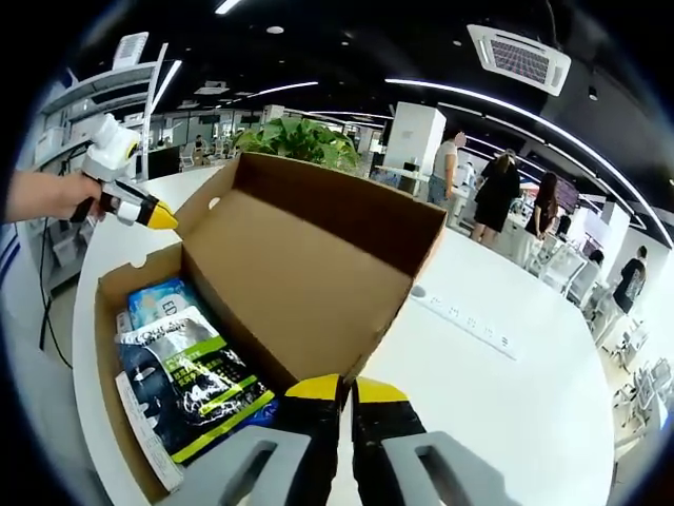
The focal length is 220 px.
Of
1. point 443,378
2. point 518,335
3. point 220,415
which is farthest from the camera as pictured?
point 518,335

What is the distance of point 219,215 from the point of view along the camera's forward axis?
10.24 inches

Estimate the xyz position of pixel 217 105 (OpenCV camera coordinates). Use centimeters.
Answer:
(-385.1, -500.2, 449.9)

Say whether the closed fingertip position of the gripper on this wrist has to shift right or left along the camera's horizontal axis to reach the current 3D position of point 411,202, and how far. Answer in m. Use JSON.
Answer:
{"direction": "right", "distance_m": 0.042}

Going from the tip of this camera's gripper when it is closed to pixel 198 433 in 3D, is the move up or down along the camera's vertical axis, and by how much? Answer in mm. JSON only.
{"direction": "down", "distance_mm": 65}

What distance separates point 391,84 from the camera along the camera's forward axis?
3.560 meters

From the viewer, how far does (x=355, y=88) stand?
156.27 inches

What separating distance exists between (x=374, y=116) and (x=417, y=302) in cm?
660.0

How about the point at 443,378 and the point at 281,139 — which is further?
the point at 281,139

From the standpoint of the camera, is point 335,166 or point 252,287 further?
point 335,166

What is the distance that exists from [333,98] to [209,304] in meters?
6.712

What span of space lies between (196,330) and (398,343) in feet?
0.881

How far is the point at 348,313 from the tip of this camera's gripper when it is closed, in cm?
4.6

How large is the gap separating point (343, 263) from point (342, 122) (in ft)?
23.140

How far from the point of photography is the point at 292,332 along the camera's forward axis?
16.8 cm

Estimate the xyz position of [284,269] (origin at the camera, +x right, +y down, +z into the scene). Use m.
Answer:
(-0.054, -0.002, 0.197)

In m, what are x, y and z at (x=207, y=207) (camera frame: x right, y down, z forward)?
(-0.197, -0.092, 0.267)

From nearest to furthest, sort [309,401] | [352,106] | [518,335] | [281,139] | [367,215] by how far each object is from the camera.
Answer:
[309,401] < [367,215] < [518,335] < [281,139] < [352,106]

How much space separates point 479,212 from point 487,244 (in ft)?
1.322

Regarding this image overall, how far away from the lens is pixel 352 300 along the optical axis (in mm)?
170

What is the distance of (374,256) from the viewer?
0.185m

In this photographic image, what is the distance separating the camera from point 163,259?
0.242 meters

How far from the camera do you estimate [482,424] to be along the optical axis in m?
0.198

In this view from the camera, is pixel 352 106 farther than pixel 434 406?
Yes

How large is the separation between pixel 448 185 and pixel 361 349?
2.618 m

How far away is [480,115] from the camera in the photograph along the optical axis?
137.35 inches

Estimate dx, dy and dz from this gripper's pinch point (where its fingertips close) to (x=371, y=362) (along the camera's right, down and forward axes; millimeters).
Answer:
(23, 64, 146)
